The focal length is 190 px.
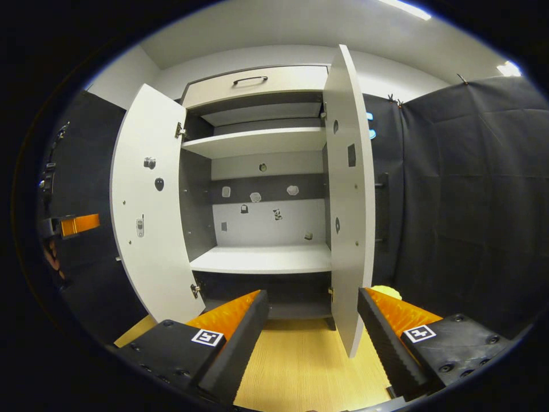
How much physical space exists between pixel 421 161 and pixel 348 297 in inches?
40.78

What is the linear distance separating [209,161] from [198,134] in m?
0.158

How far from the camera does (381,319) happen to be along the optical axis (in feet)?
0.248

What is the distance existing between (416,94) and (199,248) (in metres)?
1.938

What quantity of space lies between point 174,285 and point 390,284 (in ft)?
4.211

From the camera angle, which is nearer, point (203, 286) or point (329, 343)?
point (329, 343)

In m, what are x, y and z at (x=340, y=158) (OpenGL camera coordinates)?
(0.125, 0.106, -0.328)

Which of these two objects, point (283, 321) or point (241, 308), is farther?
point (283, 321)

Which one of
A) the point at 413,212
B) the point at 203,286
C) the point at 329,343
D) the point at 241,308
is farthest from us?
the point at 413,212

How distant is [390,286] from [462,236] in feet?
2.185

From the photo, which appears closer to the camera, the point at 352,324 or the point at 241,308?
the point at 241,308

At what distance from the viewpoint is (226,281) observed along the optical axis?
2.715 feet

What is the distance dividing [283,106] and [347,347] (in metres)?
0.845

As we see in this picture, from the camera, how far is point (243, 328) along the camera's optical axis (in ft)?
0.288

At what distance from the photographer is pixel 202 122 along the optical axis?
644mm

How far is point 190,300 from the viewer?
53.6cm

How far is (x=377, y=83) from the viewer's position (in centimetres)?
91.8

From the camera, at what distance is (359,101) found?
206 millimetres

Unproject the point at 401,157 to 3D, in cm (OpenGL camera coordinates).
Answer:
(77.3, 36.2, -90.7)

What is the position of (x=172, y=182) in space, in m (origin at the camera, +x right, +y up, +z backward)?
(-0.327, 0.085, -0.516)

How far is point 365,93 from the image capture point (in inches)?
35.17

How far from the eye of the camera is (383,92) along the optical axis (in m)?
0.923

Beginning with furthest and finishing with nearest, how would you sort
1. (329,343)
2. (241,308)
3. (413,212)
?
(413,212), (329,343), (241,308)
